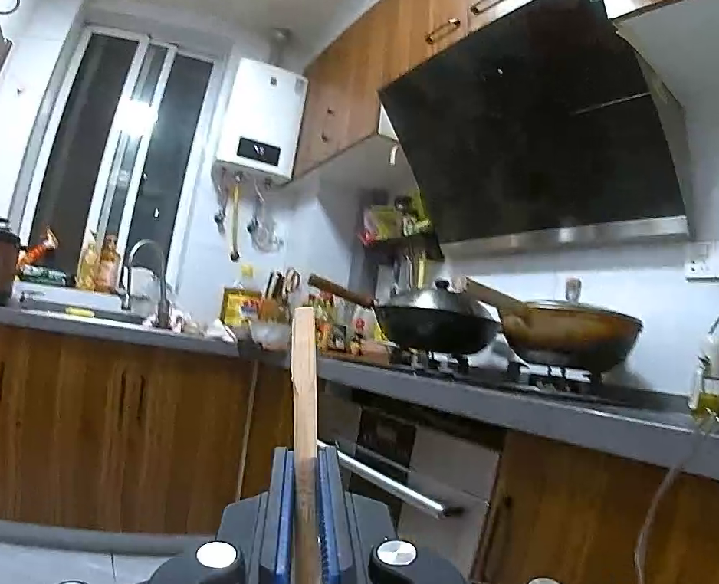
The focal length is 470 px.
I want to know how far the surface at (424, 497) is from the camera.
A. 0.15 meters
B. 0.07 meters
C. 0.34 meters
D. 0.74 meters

D

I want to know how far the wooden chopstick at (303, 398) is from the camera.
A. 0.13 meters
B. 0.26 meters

A

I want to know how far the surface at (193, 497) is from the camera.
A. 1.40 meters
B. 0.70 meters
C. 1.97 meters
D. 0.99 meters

A

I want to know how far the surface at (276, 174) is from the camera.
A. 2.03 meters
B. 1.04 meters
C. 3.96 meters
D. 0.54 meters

A

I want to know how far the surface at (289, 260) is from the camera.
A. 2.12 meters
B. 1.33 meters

A

